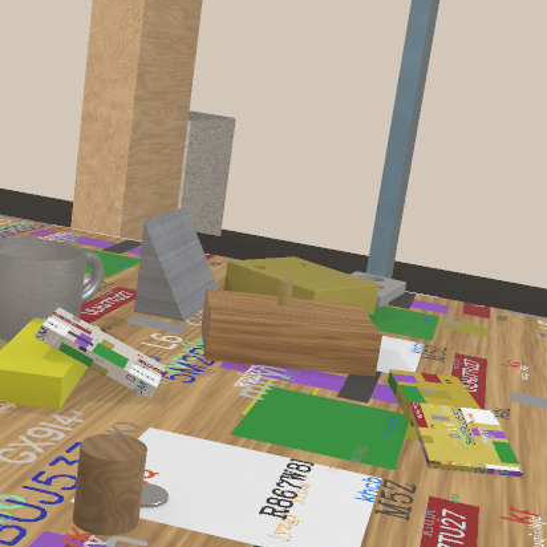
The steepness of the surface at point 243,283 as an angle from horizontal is 90°.
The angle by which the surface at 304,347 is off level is 90°.
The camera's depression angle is 12°.
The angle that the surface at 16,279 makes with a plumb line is 1°.
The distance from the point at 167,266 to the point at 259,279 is 0.11 meters.
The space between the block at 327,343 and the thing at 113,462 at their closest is 0.25 meters.
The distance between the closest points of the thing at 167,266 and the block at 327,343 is 0.02 meters.
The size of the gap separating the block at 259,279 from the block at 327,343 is 0.05 meters.
